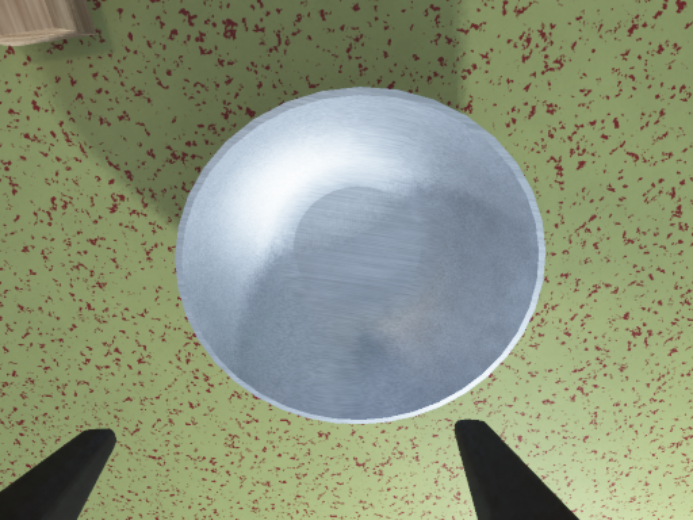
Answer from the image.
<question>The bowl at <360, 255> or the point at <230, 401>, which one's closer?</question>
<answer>Should be the bowl at <360, 255>.</answer>
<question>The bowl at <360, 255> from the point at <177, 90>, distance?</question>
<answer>Somewhere around 0.127 metres.</answer>
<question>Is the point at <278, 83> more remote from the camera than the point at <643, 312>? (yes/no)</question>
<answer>no</answer>
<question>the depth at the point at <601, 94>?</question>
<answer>The point at <601, 94> sits about 0.217 metres away.</answer>
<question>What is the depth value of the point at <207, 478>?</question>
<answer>About 0.321 metres from the camera.</answer>
